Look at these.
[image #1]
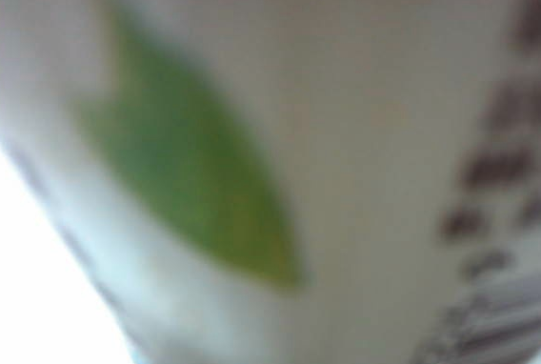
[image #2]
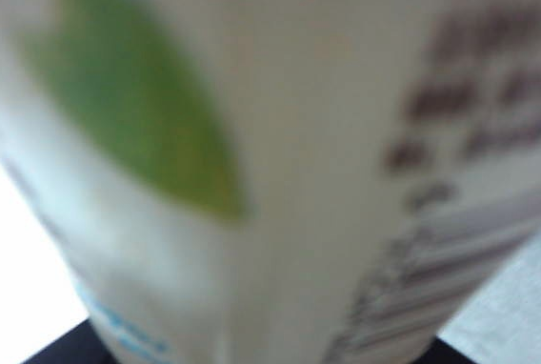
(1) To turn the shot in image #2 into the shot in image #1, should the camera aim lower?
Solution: No
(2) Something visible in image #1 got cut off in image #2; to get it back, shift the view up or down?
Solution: Up
